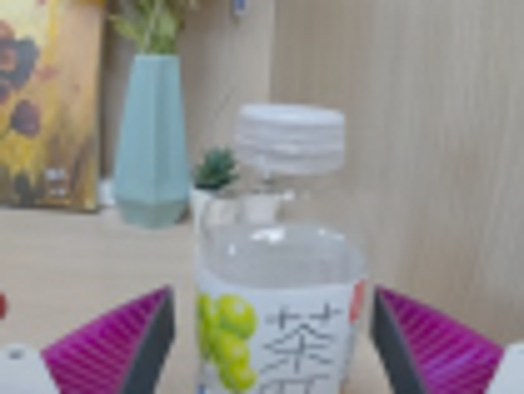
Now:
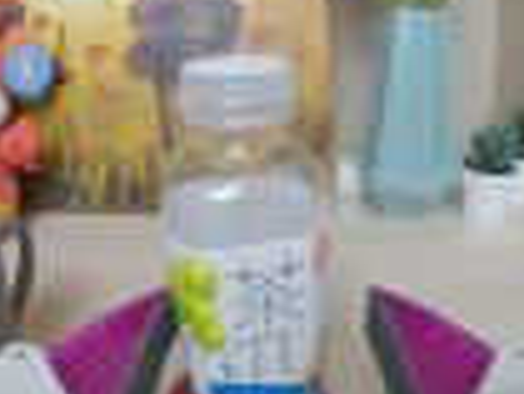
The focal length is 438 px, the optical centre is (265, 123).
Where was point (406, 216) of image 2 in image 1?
[144, 222]
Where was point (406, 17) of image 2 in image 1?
[142, 61]
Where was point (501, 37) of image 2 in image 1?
[271, 83]
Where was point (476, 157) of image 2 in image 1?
[200, 176]
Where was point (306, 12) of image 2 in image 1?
[83, 56]
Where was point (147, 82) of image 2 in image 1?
out of view
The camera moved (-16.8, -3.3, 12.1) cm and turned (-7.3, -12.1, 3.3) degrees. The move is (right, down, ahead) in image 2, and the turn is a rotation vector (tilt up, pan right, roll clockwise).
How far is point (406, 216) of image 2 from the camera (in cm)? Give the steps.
Match in image 1: (144, 222)
Lens distortion: too large to triangulate
Estimated depth ≈ 40.5 cm
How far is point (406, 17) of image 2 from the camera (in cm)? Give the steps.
Match in image 1: (142, 61)
Lens distortion: too large to triangulate
Estimated depth ≈ 36.0 cm
